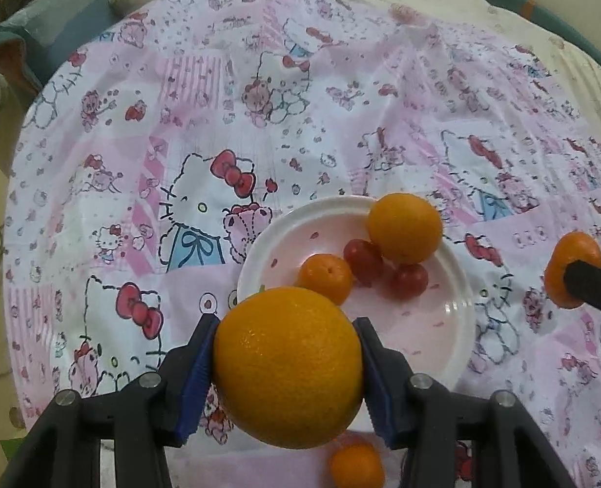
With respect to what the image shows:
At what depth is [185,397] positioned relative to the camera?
2.74 inches

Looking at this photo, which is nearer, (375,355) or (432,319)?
(375,355)

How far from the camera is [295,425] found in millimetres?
79

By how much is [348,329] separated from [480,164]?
0.337m

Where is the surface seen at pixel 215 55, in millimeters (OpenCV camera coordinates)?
(-121, -276, 366)

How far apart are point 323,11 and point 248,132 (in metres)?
0.396

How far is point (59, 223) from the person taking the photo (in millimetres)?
231

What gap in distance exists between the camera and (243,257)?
249 millimetres

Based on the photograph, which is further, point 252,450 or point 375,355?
point 252,450

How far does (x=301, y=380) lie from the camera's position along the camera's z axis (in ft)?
0.267

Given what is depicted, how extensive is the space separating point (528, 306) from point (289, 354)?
0.965ft

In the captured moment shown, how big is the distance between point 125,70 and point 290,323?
15.65 inches

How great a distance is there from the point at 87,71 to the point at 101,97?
0.042 meters

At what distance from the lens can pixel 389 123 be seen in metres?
0.332

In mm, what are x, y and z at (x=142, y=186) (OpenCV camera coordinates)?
(-155, -58, 264)

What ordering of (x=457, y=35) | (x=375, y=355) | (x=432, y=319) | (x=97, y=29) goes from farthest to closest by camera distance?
(x=457, y=35)
(x=97, y=29)
(x=432, y=319)
(x=375, y=355)

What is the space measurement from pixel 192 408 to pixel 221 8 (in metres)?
0.613

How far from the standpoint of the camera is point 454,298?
0.240 meters

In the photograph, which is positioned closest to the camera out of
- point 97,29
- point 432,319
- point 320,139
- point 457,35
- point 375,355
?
point 375,355

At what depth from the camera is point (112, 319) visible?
0.188 metres

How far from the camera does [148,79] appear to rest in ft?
1.025

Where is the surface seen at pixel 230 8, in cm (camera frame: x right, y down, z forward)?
(-12.1, -43.7, 41.8)

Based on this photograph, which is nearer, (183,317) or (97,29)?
(183,317)
